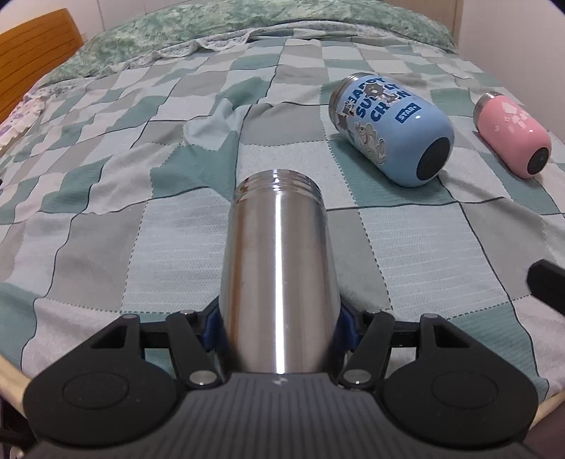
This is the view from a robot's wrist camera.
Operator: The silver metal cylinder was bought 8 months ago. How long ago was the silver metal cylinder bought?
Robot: 8 months ago
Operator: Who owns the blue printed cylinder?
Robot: I can't tell from the photo who owns the blue printed cylinder.
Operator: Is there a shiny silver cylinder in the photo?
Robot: Yes, there is.
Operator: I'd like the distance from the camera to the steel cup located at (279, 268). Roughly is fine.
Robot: 113 millimetres
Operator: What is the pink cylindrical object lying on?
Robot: The pink cylindrical object is lying on the checked cloth.
